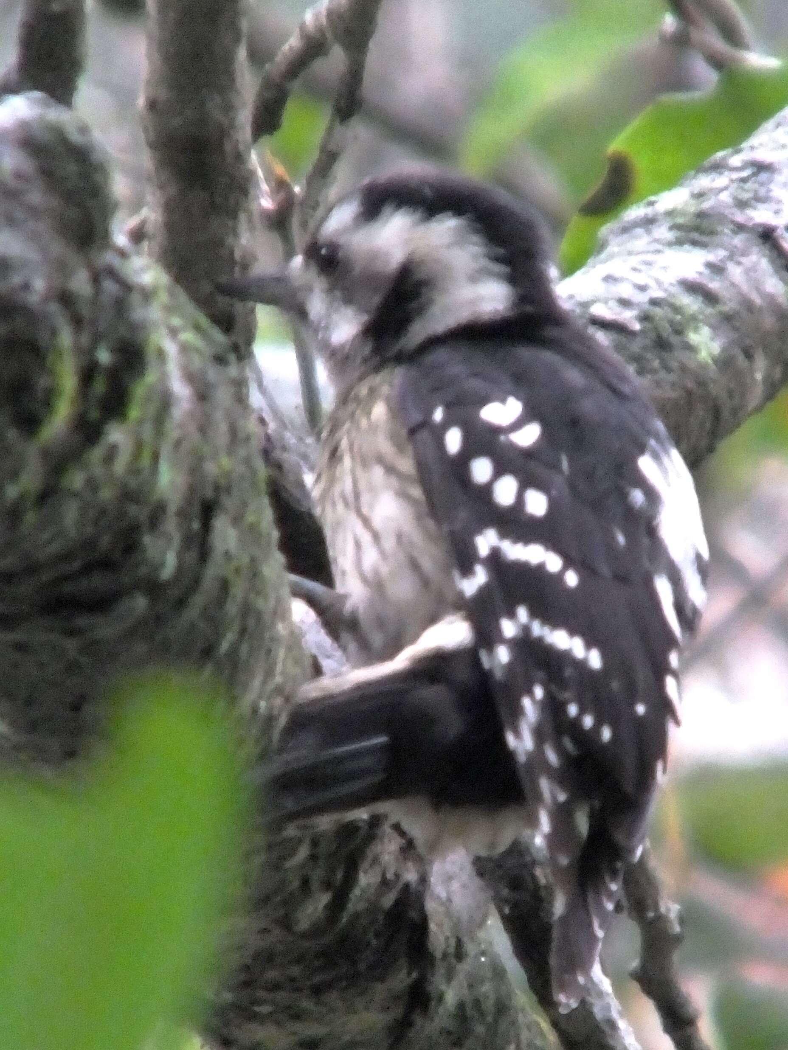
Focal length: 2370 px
Query: Tell me how wide the woodpecker is. Use inches.
Result: About 1.7 inches, judging by the image.
